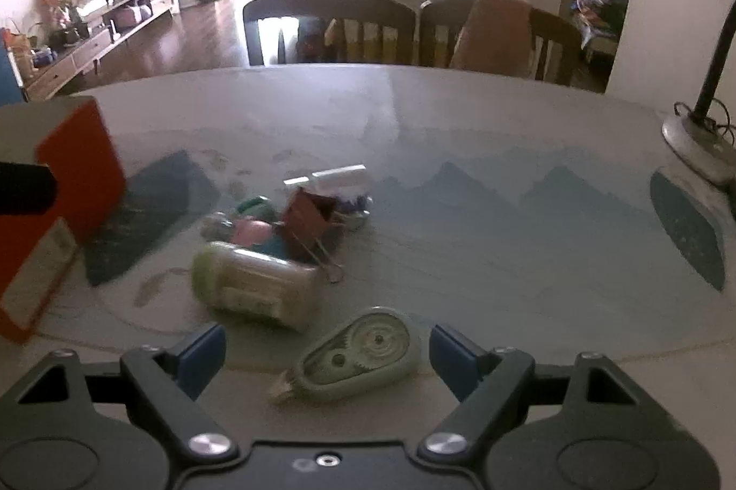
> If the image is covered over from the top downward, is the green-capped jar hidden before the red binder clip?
no
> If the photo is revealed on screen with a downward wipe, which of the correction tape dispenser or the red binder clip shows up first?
the red binder clip
